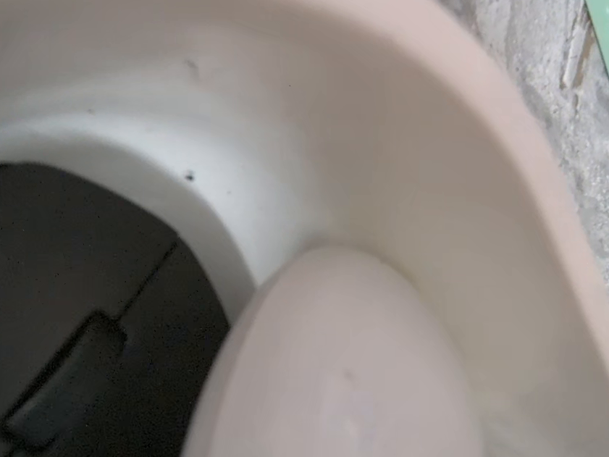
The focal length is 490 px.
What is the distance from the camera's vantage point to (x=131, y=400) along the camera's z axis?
76 mm

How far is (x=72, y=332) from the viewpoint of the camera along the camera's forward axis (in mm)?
72

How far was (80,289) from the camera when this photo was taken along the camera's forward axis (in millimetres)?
73

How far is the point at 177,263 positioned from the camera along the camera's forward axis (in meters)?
0.081

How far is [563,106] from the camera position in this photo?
0.152m

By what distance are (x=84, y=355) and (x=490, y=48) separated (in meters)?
0.123

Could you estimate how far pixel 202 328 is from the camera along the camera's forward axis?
84 millimetres

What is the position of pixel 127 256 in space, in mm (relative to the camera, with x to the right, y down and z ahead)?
(-25, 4, 77)

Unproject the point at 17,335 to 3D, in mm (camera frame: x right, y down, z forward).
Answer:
(-35, 12, 68)

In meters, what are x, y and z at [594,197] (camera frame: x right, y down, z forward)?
(0.107, -0.011, 0.164)

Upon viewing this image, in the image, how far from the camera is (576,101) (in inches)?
6.09

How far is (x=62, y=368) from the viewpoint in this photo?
71mm

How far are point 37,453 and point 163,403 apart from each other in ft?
0.052

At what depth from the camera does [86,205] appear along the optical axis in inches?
2.91
